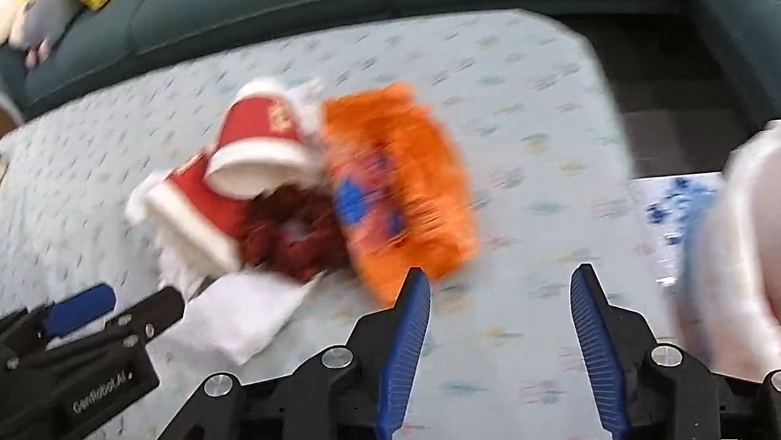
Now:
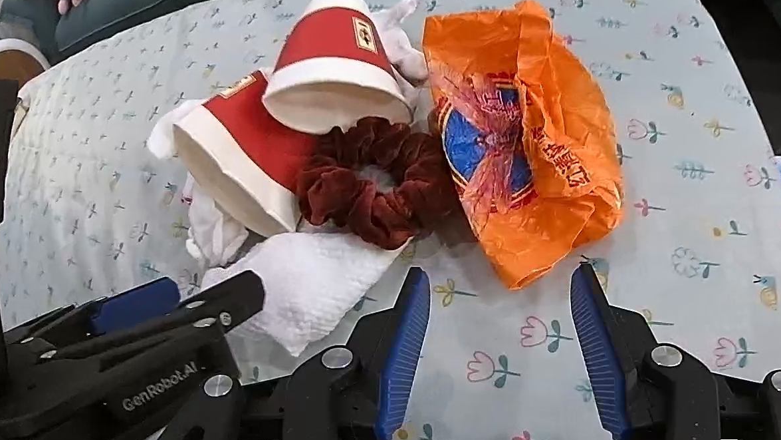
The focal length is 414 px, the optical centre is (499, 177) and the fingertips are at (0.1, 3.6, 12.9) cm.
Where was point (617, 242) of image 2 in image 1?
[475, 272]
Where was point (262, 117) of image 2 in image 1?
[208, 187]
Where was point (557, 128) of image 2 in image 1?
[420, 184]
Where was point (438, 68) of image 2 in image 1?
[336, 141]
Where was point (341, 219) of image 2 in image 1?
[270, 261]
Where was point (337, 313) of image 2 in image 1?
[269, 333]
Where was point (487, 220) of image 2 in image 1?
[369, 260]
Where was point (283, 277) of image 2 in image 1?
[228, 306]
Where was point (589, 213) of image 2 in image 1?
[437, 252]
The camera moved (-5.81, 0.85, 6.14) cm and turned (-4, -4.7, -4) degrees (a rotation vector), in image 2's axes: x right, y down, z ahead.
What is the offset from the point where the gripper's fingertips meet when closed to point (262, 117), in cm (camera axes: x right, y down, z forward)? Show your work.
Match in image 1: (208, 187)
Lens distortion: too large to triangulate
Depth ~ 20.1 cm
Right of the camera ~ -13.2 cm
Down from the camera ~ -3.4 cm
From the fingertips = (right, down, depth) - fingertips = (-13.2, -3.4, 20.1) - (0.1, 3.6, 12.9) = (-13.3, -7.0, 7.2) cm
Is that point where the fingertips would close? no
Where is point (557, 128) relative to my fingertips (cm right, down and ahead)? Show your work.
Match in image 1: (420, 184)
Lens distortion: small
With the camera's turn undone = (420, 184) rotated by (4, 4.7, 4) degrees = (455, 151)
Shift in x = 455 - 557 = -102 px
Pixels from centre = 455 - 499 = -44 px
Depth = (focal length * move right - pixels from centre * move ahead) / shift = (414 * (-5.81) - (-44) * 6.14) / (-102) = (-2405.34 - (-270.16)) / (-102) = -2135.18 / (-102) = 20.9 cm
Right of the camera = (x - centre x) * depth / focal length = (557 - 499) * 20.9 / 414 = 2.9 cm
Down from the camera = (y - centre y) * depth / focal length = (128 - 177) * 20.9 / 414 = -2.5 cm
From the fingertips = (right, down, depth) - fingertips = (2.9, -2.5, 20.9) - (0.1, 3.6, 12.9) = (2.8, -6.1, 8.0) cm
Is that point where the fingertips would close? no
